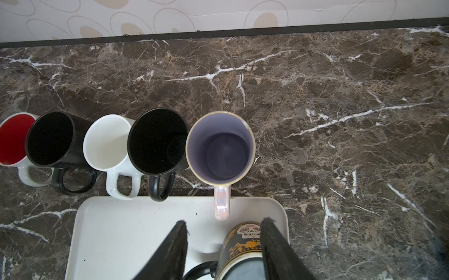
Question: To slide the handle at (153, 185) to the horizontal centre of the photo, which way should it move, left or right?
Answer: right

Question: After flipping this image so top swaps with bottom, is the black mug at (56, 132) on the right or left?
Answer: left

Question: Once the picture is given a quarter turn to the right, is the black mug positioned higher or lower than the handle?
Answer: higher

